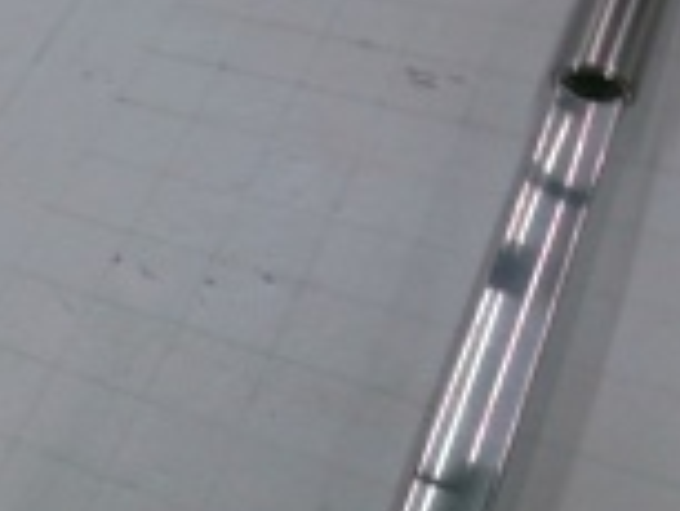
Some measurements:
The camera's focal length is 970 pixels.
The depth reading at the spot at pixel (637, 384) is 21.6 centimeters.
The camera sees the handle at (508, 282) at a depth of 23.2 centimeters.
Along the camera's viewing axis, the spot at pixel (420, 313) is 22.9 centimeters out.
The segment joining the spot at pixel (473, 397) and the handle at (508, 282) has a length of 3.1 centimeters.
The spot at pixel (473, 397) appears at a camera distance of 21.7 centimeters.
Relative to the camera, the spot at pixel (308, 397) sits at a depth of 21.9 centimeters.
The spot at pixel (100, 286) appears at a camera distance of 23.9 centimeters.
